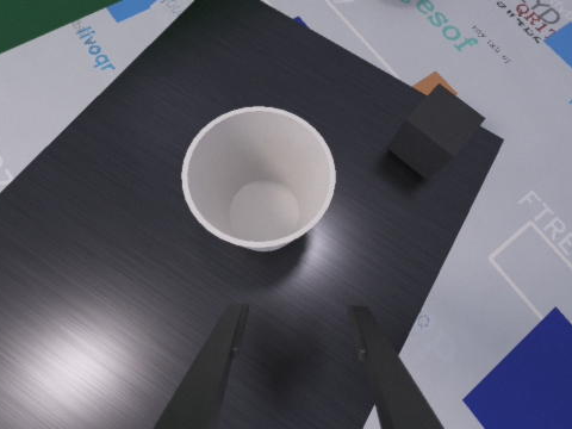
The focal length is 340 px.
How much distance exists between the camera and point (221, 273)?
26.0cm

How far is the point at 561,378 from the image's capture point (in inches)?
9.56

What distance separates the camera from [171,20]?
1.072 ft

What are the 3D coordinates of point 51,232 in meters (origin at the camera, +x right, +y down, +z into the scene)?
(-0.174, 0.014, 0.266)

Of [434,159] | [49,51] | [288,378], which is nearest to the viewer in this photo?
[288,378]

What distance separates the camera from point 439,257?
0.267 m

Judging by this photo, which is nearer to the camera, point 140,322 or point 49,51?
point 140,322

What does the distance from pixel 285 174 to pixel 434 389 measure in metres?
0.192

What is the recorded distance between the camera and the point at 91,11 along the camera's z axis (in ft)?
1.919

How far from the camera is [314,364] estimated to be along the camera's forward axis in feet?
0.796

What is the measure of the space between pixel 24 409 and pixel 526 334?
0.358 meters

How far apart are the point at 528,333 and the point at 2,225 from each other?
1.338ft

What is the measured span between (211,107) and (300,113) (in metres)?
0.078

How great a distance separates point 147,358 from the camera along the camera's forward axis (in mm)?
242

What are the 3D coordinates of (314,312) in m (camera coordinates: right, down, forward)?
(0.022, 0.074, 0.253)

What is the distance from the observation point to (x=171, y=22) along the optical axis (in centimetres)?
32.6

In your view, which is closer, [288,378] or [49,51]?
[288,378]
